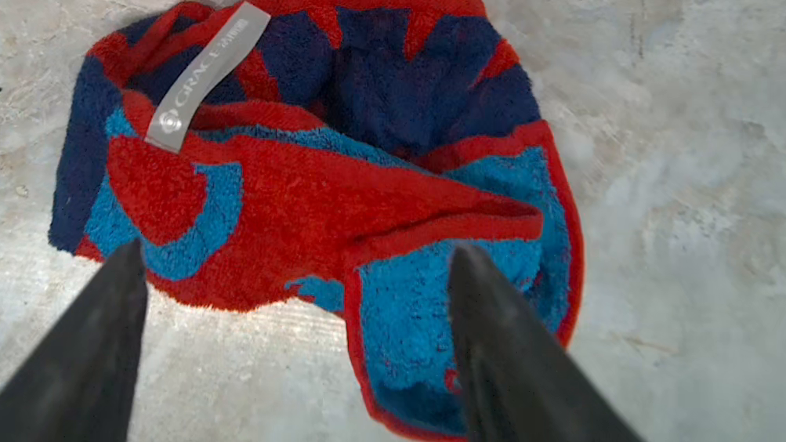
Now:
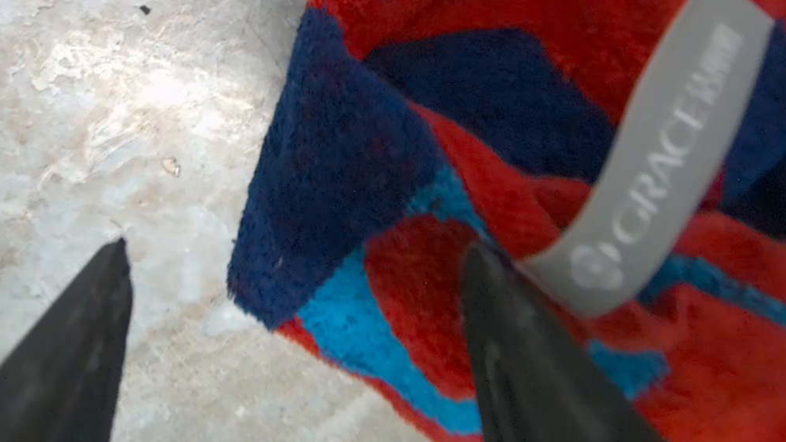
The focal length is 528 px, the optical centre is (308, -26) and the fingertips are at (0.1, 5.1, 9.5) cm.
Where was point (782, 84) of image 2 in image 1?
[305, 39]
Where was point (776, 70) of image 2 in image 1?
[301, 32]
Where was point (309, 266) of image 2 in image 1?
[85, 196]
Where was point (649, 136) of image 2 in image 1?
[196, 64]
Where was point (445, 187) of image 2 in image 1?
[115, 115]
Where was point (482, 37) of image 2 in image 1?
[181, 55]
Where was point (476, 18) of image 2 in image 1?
[179, 46]
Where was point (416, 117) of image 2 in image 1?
[121, 83]
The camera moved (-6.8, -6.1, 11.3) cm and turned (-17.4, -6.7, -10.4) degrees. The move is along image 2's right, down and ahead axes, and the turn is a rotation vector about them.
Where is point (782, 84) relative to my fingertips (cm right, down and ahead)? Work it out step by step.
Same point in image 1: (305, 39)
Lens distortion: small
Without the rotation = (305, 39) rotated by (17.4, 6.7, 10.4) degrees = (370, -118)
Shift in x = 370 − 782 = -412 px
Pixels from centre = 370 − 308 = 62 px
Depth = (focal length × move right − pixels from centre × move ahead) ÷ shift = (528 × (-6.8) − 62 × 11.3) ÷ (-412) = (-3590.4 − 700.6) ÷ (-412) = -4291 ÷ (-412) = 10.4 cm
Right of the camera ≈ 9.4 cm
Down from the camera ≈ 2.0 cm
Offset = (right, down, depth) − fingertips = (9.4, 2.0, 10.4) − (0.1, 5.1, 9.5) = (9.3, -3.1, 0.9) cm
Between the fingers? no
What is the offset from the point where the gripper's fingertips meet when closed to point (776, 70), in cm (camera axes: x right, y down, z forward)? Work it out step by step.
Same point in image 1: (301, 32)
Lens distortion: small
Without the rotation = (301, 32) rotated by (17.4, 6.7, 10.4) degrees = (368, -126)
Shift in x = 368 − 776 = -408 px
Pixels from centre = 368 − 308 = 60 px
Depth = (focal length × move right − pixels from centre × move ahead) ÷ shift = (528 × (-6.8) − 60 × 11.3) ÷ (-408) = (-3590.4 − 678) ÷ (-408) = -4268.4 ÷ (-408) = 10.5 cm
Right of the camera = (x − centre x) × depth ÷ focal length = (776 − 308) × 10.5 ÷ 528 = 9.3 cm
Down from the camera = (y − centre y) × depth ÷ focal length = (70 − (-26)) × 10.5 ÷ 528 = 1.9 cm
Offset = (right, down, depth) − fingertips = (9.3, 1.9, 10.5) − (0.1, 5.1, 9.5) = (9.2, -3.2, 1.0) cm
Between the fingers? no
